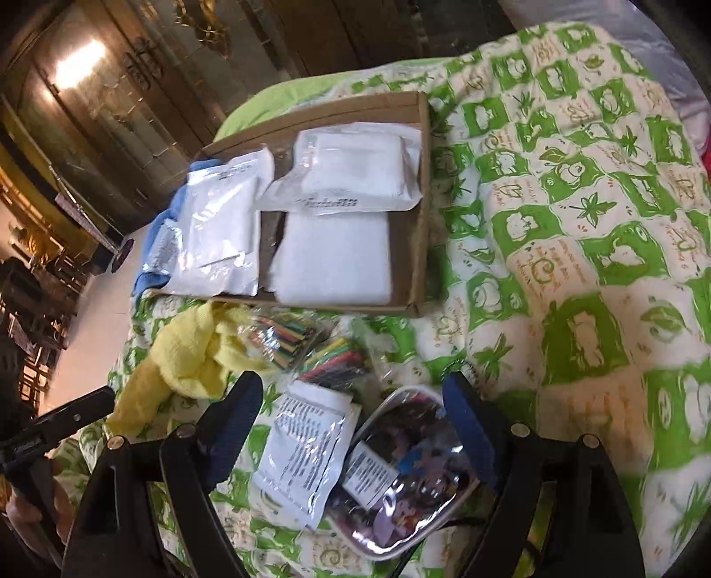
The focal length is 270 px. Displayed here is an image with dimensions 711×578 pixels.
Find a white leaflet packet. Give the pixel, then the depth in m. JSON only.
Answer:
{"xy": [302, 454], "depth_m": 0.136}

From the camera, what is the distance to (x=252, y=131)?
0.875 feet

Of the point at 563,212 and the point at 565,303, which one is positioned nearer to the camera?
the point at 565,303

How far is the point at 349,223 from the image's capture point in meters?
0.169

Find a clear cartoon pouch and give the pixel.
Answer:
[400, 471]

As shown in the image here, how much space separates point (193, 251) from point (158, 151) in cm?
144.8

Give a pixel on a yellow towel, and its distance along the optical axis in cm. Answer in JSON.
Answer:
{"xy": [187, 356], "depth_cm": 17.9}

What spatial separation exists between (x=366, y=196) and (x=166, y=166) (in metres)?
1.590

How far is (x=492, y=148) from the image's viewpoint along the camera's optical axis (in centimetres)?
18.4

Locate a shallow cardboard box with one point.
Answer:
(420, 214)

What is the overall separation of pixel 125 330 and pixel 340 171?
1536 millimetres

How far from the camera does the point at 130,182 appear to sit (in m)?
1.236

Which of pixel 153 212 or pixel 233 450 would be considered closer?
pixel 233 450

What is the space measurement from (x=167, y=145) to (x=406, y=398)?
1585 millimetres

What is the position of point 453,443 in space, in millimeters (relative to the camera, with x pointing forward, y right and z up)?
(105, 45, -64)

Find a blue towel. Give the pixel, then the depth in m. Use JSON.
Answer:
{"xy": [156, 231], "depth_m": 0.252}

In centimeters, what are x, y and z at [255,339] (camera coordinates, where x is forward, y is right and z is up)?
(17.8, -6.5, -2.6)

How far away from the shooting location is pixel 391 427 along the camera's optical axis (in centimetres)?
12.7

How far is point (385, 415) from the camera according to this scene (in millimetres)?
132

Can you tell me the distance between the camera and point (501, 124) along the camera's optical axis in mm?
179

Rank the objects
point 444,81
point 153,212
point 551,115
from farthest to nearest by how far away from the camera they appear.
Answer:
point 153,212 → point 444,81 → point 551,115

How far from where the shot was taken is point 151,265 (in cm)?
24.4
